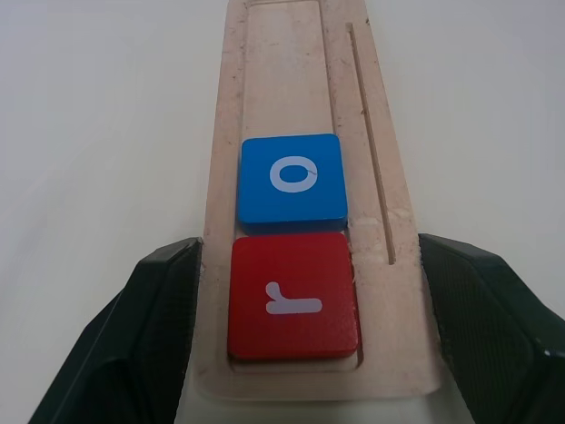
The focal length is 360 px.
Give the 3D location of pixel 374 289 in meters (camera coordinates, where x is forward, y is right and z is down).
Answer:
(0.093, 0.024, 0.020)

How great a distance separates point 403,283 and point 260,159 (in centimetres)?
5.4

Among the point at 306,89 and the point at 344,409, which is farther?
the point at 306,89

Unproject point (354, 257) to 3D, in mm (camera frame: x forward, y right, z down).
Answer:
(98, 20, 12)

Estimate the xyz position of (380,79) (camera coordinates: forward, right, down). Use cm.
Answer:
(13.3, 3.6, -4.9)

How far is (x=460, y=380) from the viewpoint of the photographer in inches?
3.09

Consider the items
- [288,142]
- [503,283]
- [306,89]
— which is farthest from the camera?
[306,89]

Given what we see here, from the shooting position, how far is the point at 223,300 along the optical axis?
0.09 metres

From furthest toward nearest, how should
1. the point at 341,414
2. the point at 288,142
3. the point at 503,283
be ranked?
the point at 288,142, the point at 341,414, the point at 503,283

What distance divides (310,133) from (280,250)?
1.86 inches

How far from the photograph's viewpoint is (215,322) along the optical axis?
0.09 m

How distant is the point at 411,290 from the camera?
0.09 metres

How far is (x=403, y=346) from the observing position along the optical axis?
0.09 m

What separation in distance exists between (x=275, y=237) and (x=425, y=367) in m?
0.05

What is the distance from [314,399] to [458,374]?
32mm

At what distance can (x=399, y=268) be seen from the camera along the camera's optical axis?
96 millimetres

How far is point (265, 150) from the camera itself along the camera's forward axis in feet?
0.36

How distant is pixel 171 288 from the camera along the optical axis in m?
0.08

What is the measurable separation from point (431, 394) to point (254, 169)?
0.254ft

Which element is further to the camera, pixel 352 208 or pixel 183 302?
pixel 352 208

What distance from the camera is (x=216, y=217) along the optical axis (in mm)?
110

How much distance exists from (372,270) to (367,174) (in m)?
0.03

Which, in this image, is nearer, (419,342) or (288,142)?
(419,342)
